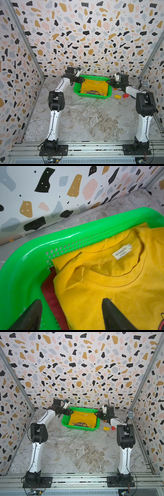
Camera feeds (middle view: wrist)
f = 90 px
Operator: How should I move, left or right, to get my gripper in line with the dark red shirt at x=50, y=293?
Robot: left
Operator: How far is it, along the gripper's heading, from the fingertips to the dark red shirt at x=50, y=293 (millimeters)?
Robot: approximately 41 mm
